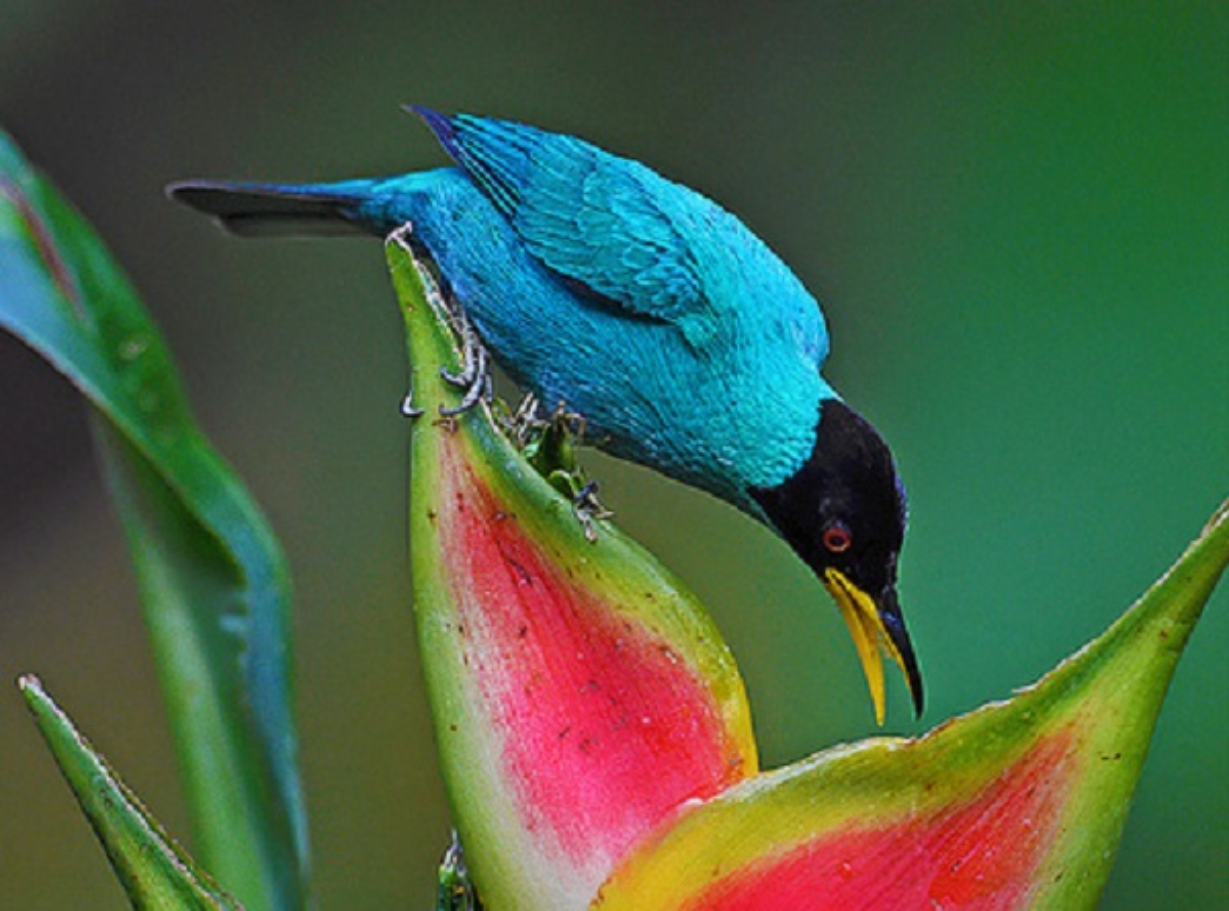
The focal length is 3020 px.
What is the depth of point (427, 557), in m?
0.305
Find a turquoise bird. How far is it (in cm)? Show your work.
Pixel: (642, 336)
Edges: (181, 183), (900, 527)
Size in pixels = sqrt((900 - 181)^2 + (527 - 183)^2) = 797 px
Actual size ≈ 11.5 cm
Distance from the camera = focal length * actual size / size in pixels = 3020 * 11.5 / 797 = 43.6 cm
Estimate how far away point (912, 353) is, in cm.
48.5
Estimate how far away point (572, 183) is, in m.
0.448
